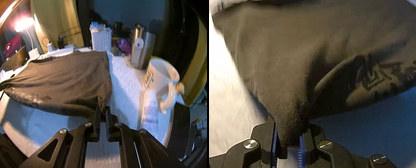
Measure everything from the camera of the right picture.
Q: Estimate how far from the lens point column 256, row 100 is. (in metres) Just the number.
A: 0.20
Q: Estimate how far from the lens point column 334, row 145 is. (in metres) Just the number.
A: 0.08
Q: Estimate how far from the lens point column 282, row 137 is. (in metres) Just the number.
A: 0.09
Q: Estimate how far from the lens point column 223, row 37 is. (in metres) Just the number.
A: 0.25
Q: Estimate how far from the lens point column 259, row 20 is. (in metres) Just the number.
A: 0.25
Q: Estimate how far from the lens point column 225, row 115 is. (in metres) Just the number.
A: 0.18
